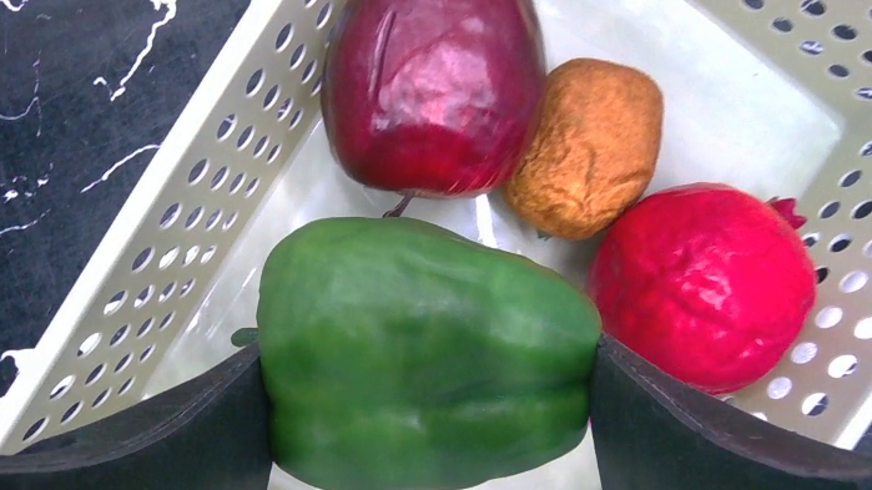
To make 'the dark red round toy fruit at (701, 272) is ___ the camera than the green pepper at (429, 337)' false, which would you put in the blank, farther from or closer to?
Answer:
closer to
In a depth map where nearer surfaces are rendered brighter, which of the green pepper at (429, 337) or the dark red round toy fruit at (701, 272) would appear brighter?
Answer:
the green pepper
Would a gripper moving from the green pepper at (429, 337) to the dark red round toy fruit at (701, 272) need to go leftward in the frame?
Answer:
no
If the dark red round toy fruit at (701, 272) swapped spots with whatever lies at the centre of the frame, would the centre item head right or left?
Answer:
right
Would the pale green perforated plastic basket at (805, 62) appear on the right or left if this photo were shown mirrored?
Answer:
left
